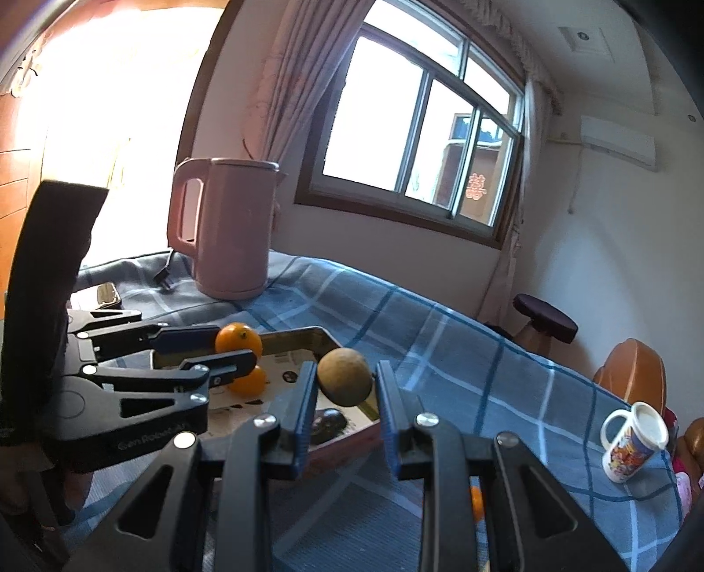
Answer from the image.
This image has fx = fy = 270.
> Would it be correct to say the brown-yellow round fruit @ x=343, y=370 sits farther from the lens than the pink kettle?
no
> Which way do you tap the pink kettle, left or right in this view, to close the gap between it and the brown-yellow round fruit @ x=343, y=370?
right
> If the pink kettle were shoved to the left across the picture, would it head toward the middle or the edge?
the edge
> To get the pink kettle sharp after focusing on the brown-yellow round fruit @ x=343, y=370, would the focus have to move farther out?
yes
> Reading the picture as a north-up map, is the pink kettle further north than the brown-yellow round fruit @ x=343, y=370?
yes
